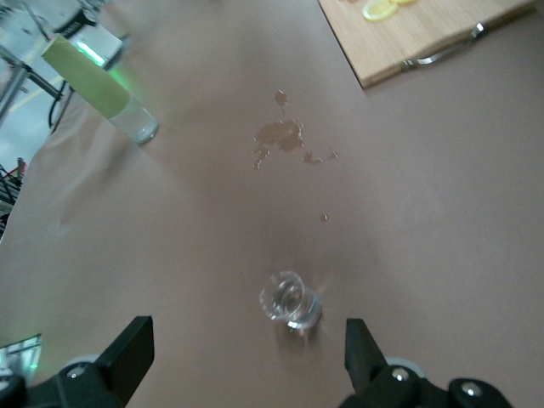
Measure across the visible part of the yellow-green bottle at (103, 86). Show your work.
Physical size ~ 6.7 cm
Edge pixels: (89, 103), (112, 77)
Apparent size = sqrt((112 - 89)**2 + (103 - 77)**2) = 35 px
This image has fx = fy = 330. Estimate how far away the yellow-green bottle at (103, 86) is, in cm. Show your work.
Depth = focal length * physical size / apparent size = 330 * 6.7 / 35 = 63.2 cm
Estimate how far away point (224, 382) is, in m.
0.374
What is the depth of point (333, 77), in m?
0.555
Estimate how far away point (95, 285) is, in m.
0.558
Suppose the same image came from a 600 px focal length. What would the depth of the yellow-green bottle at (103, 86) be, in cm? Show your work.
Depth = focal length * physical size / apparent size = 600 * 6.7 / 35 = 114.9 cm
